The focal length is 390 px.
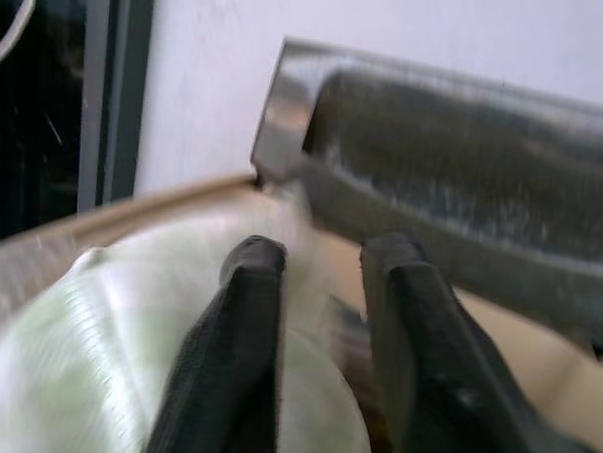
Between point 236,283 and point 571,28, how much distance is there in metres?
0.470

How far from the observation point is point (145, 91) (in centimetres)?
71.2

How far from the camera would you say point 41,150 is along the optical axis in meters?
1.010

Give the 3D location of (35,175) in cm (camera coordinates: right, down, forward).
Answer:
(-71.4, -13.7, 104.7)

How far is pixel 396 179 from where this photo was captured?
37.9 centimetres

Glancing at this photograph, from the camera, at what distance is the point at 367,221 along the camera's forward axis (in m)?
0.390

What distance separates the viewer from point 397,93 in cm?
36.5

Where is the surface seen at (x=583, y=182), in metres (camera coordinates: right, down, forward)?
(0.223, -0.035, 0.313)

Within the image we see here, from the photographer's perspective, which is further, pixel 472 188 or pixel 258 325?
pixel 472 188

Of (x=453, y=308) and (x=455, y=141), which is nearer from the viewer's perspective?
(x=453, y=308)

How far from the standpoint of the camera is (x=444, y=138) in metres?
0.356

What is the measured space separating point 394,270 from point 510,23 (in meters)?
0.458

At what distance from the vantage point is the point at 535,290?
331 millimetres

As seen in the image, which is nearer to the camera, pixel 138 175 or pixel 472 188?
pixel 472 188

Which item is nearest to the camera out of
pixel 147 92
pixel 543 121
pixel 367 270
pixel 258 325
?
pixel 258 325

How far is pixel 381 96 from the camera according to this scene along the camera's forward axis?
372 mm

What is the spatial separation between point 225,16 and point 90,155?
1.165 feet

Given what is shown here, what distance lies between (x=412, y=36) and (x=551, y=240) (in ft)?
0.947

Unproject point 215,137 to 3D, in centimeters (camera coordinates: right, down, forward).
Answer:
(-14.7, -15.0, 66.6)

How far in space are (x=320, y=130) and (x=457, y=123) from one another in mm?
130

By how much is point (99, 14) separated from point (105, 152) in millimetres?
228

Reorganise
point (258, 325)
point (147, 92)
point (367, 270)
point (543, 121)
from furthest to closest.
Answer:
point (147, 92) > point (543, 121) > point (367, 270) > point (258, 325)

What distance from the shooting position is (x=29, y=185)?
107.0cm
